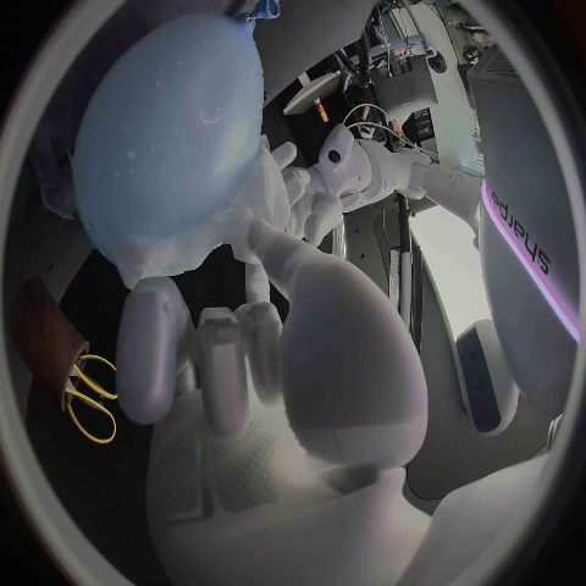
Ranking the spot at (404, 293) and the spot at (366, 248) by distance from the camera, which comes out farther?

the spot at (366, 248)

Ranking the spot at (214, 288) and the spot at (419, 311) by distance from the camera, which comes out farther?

the spot at (214, 288)

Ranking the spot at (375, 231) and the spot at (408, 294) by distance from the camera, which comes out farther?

the spot at (375, 231)

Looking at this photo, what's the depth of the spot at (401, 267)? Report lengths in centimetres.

~55.8 centimetres

